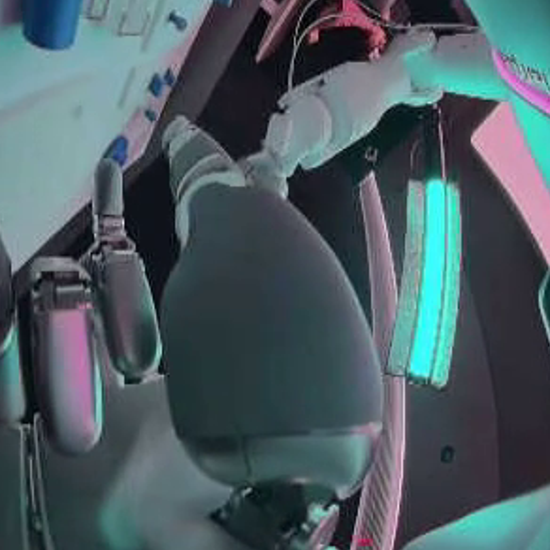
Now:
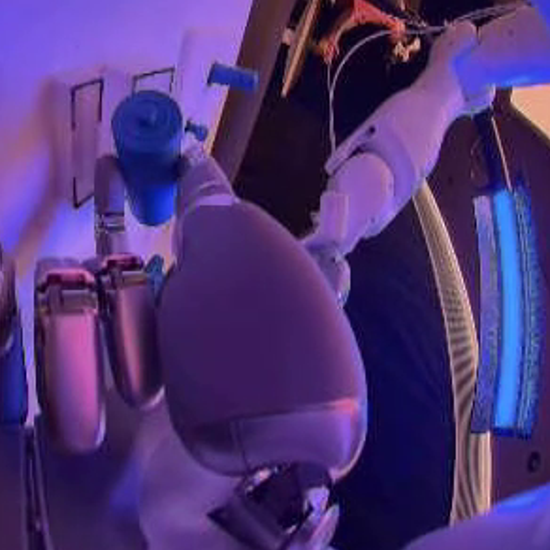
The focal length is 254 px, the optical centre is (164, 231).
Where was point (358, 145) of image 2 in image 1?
[309, 91]
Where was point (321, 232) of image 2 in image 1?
[268, 144]
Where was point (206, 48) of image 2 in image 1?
out of view
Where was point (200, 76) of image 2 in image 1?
out of view
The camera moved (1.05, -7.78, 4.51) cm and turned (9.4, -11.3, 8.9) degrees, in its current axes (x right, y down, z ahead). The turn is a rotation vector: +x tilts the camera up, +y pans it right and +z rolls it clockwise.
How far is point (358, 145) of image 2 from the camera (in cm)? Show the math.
In image 1: (309, 91)
Lens distortion: too large to triangulate
Depth by eye ≈ 27.6 cm
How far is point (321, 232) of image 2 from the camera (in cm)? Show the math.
In image 1: (268, 144)
Lens distortion: too large to triangulate
Depth by eye ≈ 28.7 cm
